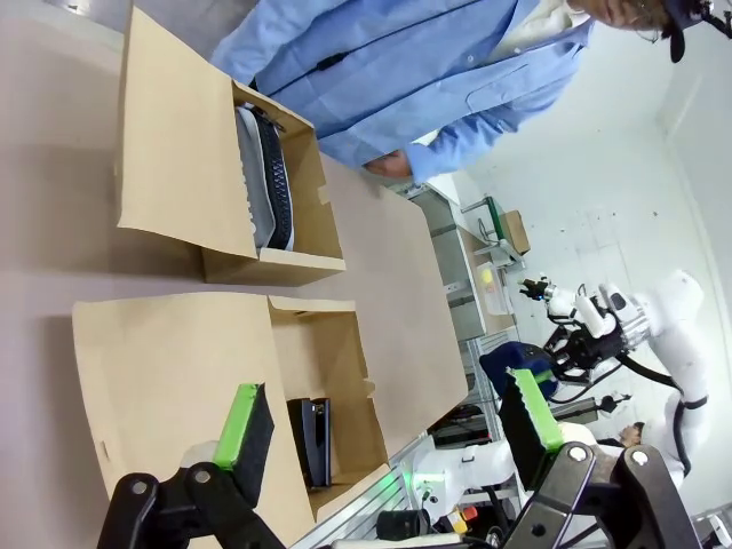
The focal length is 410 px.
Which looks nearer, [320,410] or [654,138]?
[320,410]

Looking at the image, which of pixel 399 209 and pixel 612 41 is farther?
pixel 612 41

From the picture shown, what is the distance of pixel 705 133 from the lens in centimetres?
221.0

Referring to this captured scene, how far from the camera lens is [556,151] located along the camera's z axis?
318.2 centimetres

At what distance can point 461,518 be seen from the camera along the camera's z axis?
102.8 cm

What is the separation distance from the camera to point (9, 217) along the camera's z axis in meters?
0.259

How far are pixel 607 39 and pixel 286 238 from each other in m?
2.740

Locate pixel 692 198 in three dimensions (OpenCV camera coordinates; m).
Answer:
(2.644, -0.664, 2.568)

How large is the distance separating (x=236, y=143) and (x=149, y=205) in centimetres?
22.0

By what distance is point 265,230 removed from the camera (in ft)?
1.481

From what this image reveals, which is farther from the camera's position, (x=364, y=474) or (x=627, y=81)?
(x=627, y=81)

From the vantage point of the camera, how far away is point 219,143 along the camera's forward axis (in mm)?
397

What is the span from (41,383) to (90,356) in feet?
0.221

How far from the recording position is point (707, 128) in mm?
2159

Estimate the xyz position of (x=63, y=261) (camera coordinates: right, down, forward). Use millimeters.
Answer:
(-272, -17, 304)

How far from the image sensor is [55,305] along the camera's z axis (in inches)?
11.31

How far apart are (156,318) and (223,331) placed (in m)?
0.067
